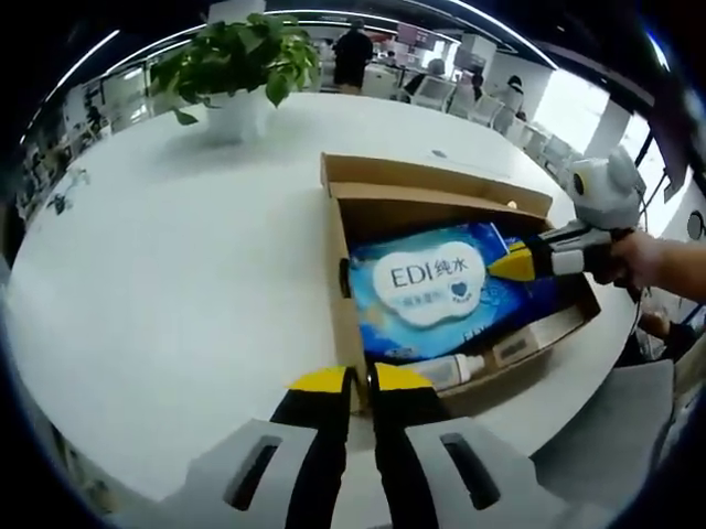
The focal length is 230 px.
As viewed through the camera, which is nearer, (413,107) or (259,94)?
(259,94)

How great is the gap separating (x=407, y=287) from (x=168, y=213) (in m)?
0.355

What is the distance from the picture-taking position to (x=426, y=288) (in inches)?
7.82

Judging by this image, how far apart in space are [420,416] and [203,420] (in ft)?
0.612

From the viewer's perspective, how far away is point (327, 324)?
21.0 cm

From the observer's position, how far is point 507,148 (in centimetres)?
80.1

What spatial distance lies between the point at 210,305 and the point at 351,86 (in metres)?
2.880

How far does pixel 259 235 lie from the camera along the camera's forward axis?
0.262 meters

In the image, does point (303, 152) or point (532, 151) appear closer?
point (303, 152)

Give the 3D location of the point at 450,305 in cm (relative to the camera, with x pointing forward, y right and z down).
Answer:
(19.3, 7.8, 3.8)

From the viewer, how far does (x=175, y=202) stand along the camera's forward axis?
0.276 meters

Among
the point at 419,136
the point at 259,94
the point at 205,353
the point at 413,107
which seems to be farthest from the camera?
the point at 413,107

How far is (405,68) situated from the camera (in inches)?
89.32

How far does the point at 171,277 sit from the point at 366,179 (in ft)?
0.967

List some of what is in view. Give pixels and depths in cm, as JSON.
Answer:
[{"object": "cardboard shoe box", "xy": [337, 254], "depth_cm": 16.0}]

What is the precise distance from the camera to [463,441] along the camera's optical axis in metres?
0.046

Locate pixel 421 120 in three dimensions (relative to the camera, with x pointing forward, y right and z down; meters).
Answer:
(0.716, 0.219, -0.515)

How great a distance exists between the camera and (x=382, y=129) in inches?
22.01
